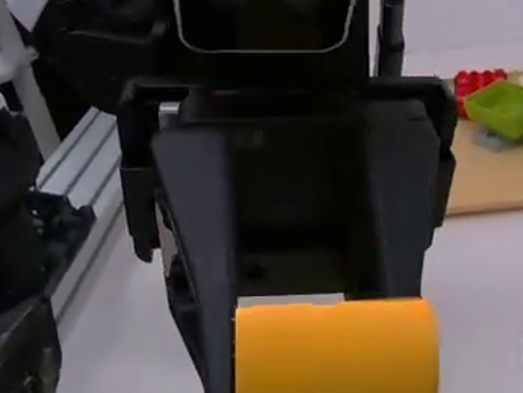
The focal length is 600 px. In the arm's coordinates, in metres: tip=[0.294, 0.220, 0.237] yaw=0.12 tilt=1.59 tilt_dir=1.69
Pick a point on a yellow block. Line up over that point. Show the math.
Yellow block: at (330, 375)
Where the gripper would land: (294, 327)
Error right in the picture ≈ 0.005 m
Error up in the picture ≈ -0.009 m
Picture right, in the arm's axes = (cos(yaw), sin(yaw)) = (cos(0.12), sin(0.12)) = (0.993, 0.120)
Picture up, in the arm's axes = (-sin(yaw), cos(yaw)) = (-0.120, 0.993)
Move = error right × picture right + error up × picture up = 0.005 × (0.993, 0.120) + (-0.009) × (-0.120, 0.993) = (0.006, -0.008) m
New position = tip + move = (0.294, 0.220) + (0.006, -0.008) = (0.300, 0.212) m
Distance to move = √(0.006² + (-0.008)²) = 0.010 m
Lined up already (within 0.02 m)? 0.010 < 0.02, so yes
